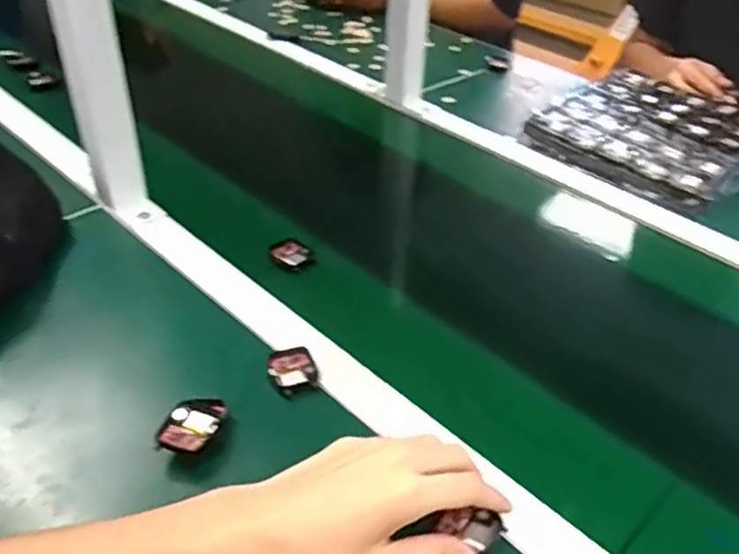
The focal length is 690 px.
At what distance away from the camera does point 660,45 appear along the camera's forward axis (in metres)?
1.276

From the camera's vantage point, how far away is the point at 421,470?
0.422m

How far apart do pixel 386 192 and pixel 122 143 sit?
51.9cm

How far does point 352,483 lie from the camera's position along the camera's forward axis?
416 millimetres

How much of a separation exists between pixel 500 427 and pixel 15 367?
47.5cm

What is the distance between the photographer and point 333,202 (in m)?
1.173

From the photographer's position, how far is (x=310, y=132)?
1109mm

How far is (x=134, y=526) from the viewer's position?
0.407m

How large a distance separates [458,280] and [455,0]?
514mm

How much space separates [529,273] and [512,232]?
0.070 m

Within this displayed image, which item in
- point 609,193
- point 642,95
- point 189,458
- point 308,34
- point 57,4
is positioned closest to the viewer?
point 189,458

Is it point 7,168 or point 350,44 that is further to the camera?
point 350,44

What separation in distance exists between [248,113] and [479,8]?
0.518m

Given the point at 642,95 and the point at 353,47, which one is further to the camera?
the point at 353,47

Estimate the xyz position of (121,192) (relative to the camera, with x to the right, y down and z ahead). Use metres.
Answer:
(-0.262, -0.090, 0.752)

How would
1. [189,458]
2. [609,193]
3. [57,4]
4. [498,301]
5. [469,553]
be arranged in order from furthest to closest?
[498,301], [609,193], [57,4], [189,458], [469,553]

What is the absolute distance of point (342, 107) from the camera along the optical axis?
1079 millimetres

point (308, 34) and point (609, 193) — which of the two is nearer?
point (609, 193)

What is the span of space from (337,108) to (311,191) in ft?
0.490

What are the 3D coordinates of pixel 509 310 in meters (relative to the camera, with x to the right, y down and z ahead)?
(0.226, 0.054, 1.109)

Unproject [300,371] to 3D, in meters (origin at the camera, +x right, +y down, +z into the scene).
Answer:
(-0.056, 0.078, 0.575)

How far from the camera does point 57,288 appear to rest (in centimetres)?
64.8

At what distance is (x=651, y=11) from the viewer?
50.27 inches
